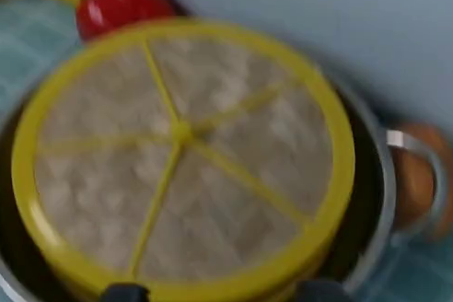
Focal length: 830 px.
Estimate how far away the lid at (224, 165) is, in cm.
50.2
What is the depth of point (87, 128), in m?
0.516
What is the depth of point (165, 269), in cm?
46.3
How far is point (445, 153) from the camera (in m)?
0.552
